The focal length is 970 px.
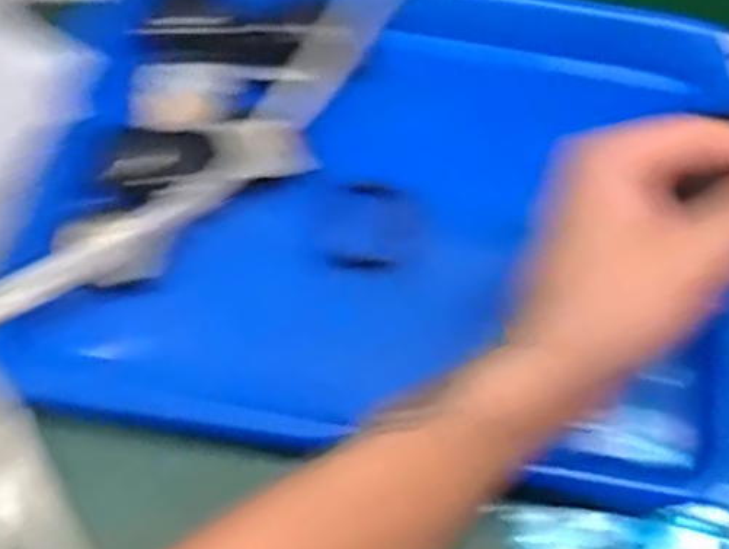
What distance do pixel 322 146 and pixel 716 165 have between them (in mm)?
208

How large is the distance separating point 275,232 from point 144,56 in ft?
0.375

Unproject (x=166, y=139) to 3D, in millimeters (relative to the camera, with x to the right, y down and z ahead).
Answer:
(-95, -65, 467)

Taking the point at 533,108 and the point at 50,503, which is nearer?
the point at 50,503

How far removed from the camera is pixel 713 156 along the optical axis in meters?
0.334

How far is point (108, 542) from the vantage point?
409 mm

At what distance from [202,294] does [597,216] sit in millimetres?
199

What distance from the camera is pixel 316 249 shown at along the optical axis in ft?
1.510

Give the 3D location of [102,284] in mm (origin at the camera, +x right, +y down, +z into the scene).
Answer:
(-117, 4, 440)

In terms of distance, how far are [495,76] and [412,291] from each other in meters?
0.128

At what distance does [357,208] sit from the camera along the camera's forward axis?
462 millimetres

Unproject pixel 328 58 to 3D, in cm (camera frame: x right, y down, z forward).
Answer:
(-1.8, -10.7, 47.8)

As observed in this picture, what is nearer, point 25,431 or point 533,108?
point 25,431

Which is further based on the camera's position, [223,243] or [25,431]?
[223,243]

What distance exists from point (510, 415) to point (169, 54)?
26.8 centimetres

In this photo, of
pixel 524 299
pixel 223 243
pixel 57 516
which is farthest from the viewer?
pixel 223 243

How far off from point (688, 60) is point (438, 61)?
0.416 feet

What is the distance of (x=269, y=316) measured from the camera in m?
0.454

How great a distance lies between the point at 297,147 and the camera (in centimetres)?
47.6

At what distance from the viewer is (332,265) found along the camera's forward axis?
458 millimetres

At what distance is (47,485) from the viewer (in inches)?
15.98

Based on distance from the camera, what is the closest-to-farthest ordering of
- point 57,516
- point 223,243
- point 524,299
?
point 524,299, point 57,516, point 223,243

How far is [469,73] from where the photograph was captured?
498 millimetres
